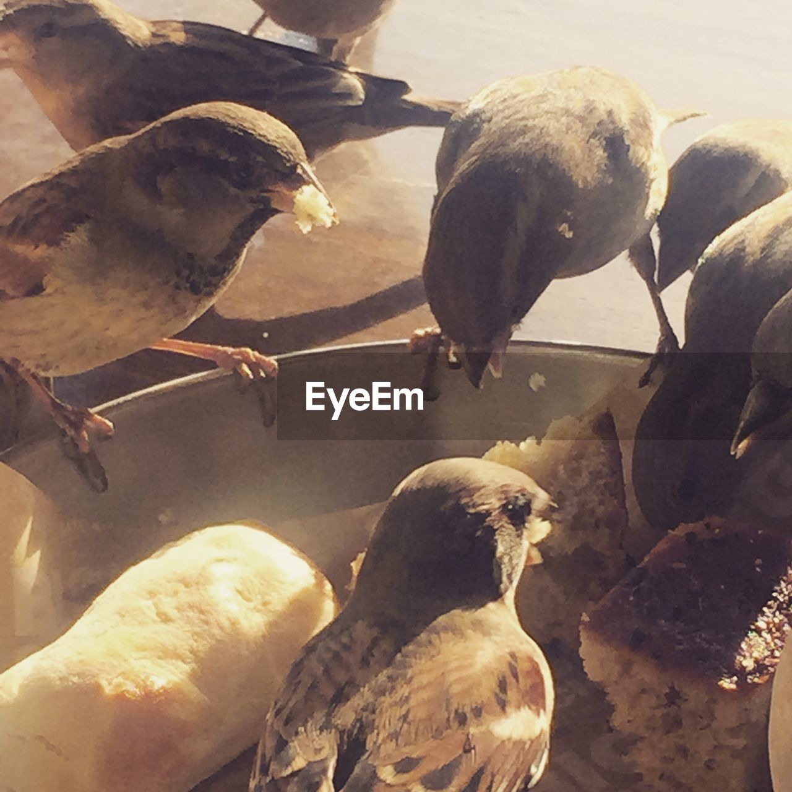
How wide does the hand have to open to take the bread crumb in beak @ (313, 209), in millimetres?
10
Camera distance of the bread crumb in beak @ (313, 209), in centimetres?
34.9
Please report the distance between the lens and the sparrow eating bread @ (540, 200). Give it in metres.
0.359
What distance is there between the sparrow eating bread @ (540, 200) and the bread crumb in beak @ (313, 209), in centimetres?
5.7
